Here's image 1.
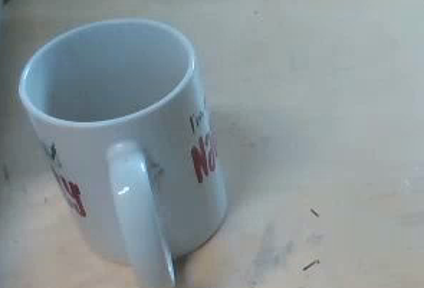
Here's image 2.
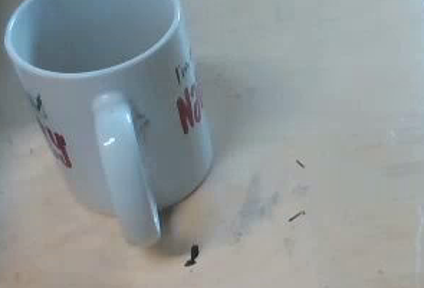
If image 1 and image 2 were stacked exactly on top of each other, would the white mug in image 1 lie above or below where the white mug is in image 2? below
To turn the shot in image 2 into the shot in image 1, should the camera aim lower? no
